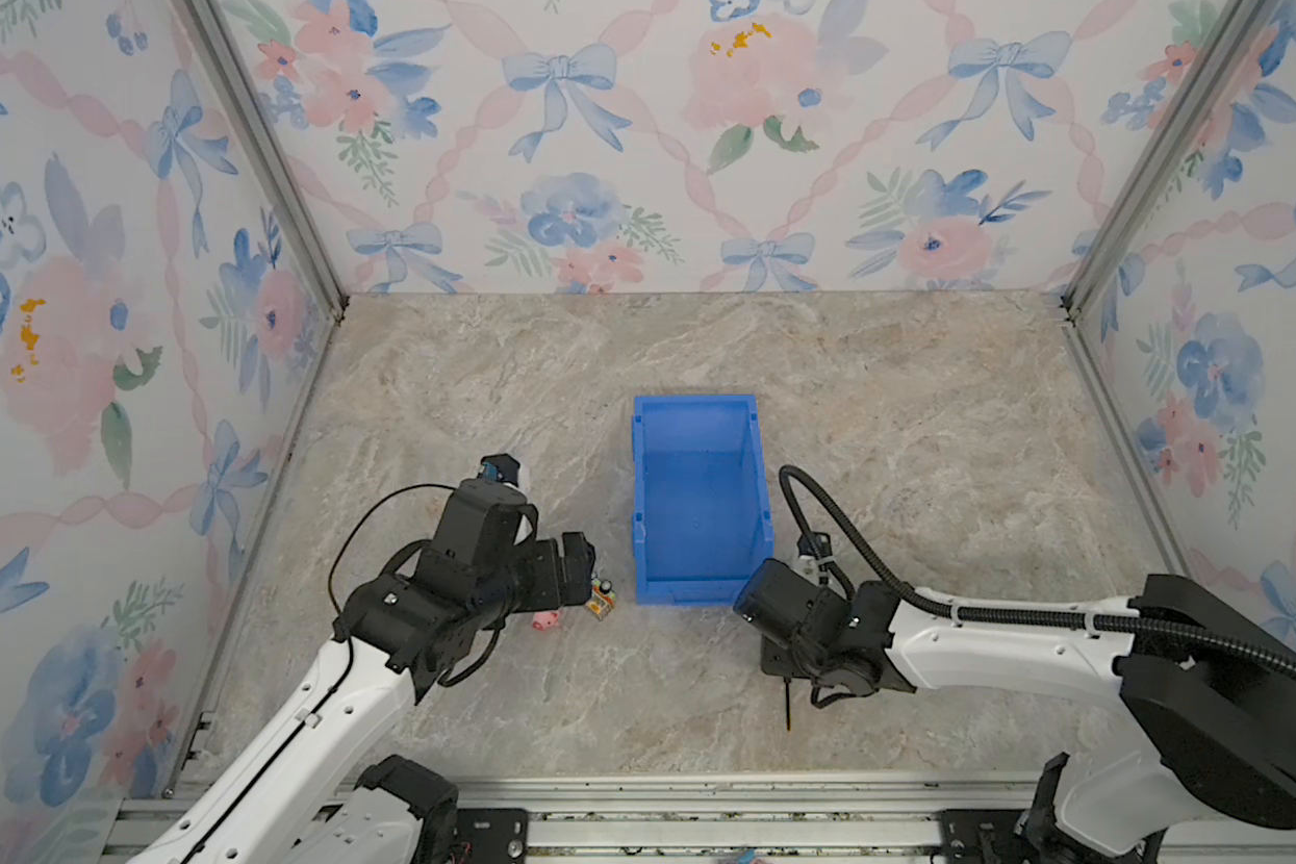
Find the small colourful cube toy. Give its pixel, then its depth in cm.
(602, 601), 89.3 cm
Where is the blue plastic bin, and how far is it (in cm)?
(702, 516), 99.6 cm
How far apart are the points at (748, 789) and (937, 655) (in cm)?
35.2
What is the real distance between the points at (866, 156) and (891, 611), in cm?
66.5
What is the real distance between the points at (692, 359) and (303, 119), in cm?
61.8
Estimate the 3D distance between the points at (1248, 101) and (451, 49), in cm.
94.6
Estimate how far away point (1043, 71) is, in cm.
96.9
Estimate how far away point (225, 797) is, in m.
0.45
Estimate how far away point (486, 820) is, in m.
0.77
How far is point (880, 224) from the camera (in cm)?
115.2
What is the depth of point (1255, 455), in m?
0.89
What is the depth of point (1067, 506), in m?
0.99
